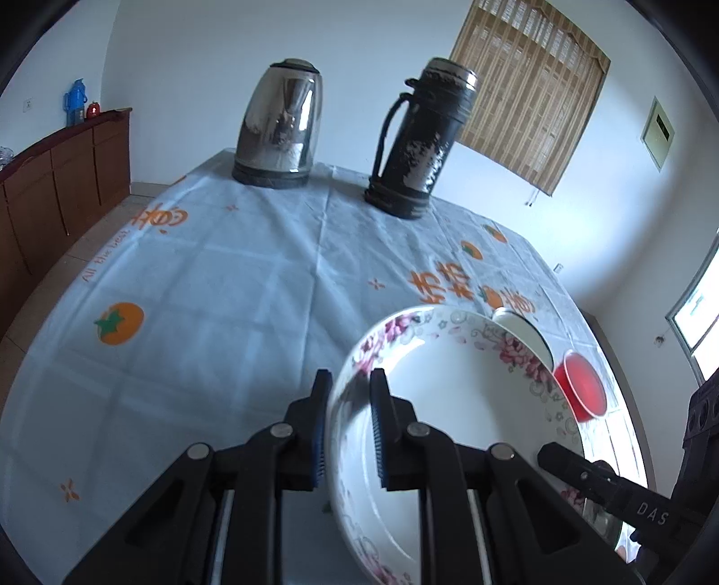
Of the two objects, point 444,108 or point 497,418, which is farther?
point 444,108

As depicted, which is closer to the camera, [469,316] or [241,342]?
[469,316]

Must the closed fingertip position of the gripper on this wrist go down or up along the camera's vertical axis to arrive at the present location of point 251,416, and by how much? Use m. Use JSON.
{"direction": "down", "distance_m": 0.047}

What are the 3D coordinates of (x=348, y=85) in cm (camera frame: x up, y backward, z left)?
(132.8, -125.1, 1.9)

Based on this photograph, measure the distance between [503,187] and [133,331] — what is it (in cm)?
216.7

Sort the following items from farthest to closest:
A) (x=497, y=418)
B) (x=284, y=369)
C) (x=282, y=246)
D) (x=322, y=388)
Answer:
1. (x=282, y=246)
2. (x=284, y=369)
3. (x=497, y=418)
4. (x=322, y=388)

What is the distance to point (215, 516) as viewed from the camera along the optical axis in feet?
0.165

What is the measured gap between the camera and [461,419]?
0.495 ft

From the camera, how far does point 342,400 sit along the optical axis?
10.5cm

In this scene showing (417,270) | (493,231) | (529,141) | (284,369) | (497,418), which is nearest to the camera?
(497,418)

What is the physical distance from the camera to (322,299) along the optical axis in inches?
11.64

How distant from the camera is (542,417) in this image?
0.148m

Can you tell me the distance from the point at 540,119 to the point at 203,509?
7.486 ft

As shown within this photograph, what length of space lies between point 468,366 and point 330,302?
16.9cm

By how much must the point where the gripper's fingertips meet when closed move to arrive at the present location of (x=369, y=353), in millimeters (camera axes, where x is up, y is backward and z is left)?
(13, 2, -9)

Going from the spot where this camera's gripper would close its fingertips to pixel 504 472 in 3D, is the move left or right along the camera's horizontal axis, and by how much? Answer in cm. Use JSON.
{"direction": "right", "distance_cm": 4.1}

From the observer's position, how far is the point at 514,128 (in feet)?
4.406

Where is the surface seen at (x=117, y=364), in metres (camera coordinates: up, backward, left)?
(-0.048, -0.168, 0.199)

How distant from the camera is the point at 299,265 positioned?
0.322 m

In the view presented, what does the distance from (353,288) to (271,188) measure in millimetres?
275

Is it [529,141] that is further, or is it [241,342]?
[529,141]

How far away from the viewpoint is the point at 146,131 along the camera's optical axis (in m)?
1.316

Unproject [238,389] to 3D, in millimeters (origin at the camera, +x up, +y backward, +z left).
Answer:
(-64, -198, 89)

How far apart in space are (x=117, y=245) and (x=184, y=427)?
10.27 inches

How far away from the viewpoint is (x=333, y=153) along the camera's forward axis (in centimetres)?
157.5

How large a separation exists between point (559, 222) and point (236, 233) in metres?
2.492

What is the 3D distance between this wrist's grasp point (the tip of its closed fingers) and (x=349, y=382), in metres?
0.019
